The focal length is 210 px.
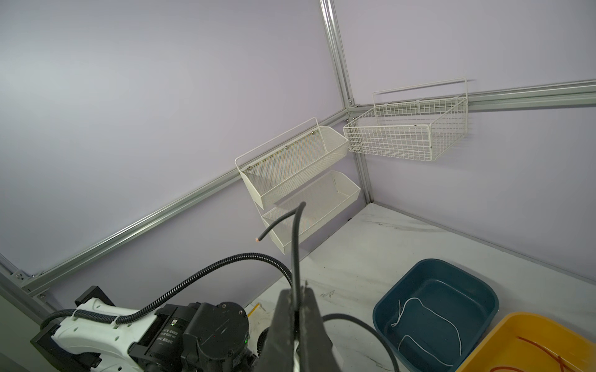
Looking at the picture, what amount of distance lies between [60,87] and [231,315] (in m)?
0.571

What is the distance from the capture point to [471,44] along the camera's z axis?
44.8 centimetres

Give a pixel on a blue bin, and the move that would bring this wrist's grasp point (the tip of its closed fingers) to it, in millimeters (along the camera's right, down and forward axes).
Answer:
(386,309), offset (227, 246, 416)

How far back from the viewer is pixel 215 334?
230 mm

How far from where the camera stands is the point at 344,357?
490 mm

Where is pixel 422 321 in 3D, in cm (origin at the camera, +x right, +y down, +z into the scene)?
(30.0, 31.2, 49.1)

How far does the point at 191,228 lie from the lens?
62.1cm

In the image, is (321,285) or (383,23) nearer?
(383,23)

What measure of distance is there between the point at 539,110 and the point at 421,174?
1.026 ft

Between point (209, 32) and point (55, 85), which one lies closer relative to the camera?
point (55, 85)

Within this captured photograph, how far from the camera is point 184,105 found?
0.555 metres

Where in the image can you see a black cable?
(295, 245)

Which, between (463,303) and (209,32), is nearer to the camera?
(463,303)

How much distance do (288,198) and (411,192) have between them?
452 mm

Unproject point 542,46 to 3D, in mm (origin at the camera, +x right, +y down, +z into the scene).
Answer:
(443, -223, 373)

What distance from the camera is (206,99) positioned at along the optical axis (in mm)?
578

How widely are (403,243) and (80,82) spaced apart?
37.38 inches

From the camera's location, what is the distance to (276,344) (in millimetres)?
64

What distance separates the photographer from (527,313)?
1.269 ft
